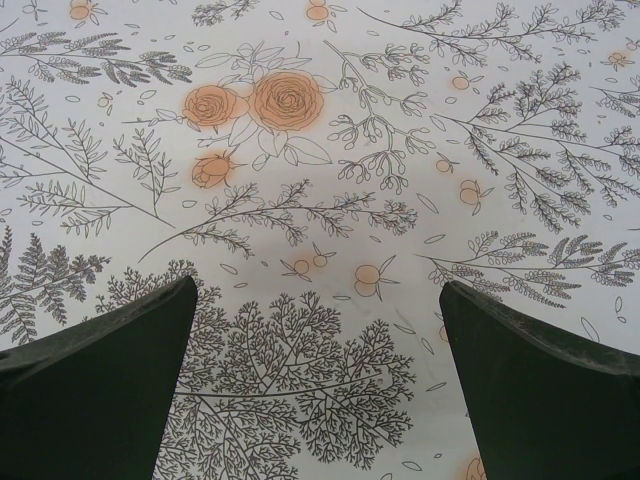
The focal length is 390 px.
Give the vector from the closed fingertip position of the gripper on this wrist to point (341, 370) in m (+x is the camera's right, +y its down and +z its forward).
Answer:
(0.010, 0.037, 0.017)

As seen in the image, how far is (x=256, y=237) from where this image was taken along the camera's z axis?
7.29 inches

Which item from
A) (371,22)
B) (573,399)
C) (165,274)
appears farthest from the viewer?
(371,22)

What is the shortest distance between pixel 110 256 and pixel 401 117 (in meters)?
0.160

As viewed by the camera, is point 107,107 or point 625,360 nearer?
point 625,360

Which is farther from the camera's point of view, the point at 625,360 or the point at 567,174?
the point at 567,174

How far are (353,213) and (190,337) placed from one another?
93 millimetres

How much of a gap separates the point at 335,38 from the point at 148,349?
0.196 meters

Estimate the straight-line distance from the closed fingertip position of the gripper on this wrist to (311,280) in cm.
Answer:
3.0

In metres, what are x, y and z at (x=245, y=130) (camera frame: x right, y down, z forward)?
(-0.040, -0.056, 0.205)

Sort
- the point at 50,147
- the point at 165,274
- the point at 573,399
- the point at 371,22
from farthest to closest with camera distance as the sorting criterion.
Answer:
the point at 371,22
the point at 50,147
the point at 165,274
the point at 573,399

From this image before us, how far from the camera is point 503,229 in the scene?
18.9cm

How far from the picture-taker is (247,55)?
221 mm

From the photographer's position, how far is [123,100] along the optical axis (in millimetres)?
209

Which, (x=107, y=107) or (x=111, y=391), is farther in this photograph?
(x=107, y=107)

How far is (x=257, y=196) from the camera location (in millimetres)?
192

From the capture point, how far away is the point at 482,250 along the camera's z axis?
0.185 metres

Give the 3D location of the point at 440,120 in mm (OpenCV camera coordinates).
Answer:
(63, -63, 209)

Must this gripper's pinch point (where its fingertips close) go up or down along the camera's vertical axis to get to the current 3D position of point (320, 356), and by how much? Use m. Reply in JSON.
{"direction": "down", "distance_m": 0.031}

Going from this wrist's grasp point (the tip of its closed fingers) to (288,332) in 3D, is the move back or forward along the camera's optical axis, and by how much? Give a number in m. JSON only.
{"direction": "forward", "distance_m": 0.022}

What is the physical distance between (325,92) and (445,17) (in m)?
0.092

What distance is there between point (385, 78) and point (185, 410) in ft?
0.631

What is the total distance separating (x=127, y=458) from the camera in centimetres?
9.9

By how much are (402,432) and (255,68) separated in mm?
196

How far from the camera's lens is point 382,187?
19.5 cm

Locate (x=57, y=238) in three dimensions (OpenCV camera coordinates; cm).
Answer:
(-12.4, 0.0, 18.3)

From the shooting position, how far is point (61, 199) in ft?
0.621
